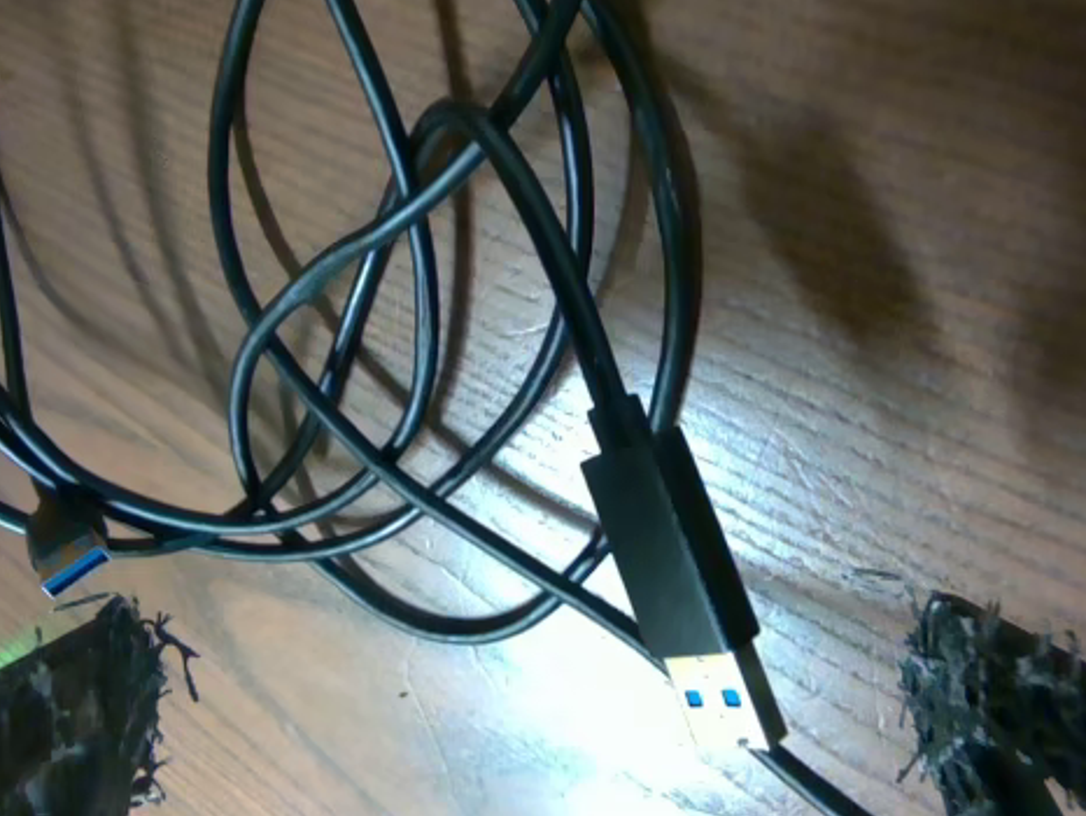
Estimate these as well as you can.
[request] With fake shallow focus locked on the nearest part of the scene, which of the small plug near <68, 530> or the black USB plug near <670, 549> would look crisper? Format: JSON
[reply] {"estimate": "the black USB plug"}
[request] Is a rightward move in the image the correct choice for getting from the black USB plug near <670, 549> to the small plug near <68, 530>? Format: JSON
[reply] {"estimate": "no"}
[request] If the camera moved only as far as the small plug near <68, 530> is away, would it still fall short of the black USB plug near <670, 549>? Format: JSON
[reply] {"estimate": "no"}
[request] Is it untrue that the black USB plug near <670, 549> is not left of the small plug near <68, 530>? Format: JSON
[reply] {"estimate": "no"}
